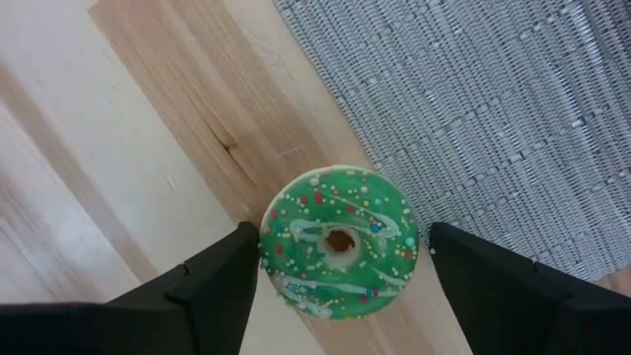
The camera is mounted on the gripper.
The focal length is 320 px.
(1) What is the distance that the fingertips are from the green donut seen at (x=340, y=242)? A rough figure will do. Say it as you would aloud.
Solution: One centimetre
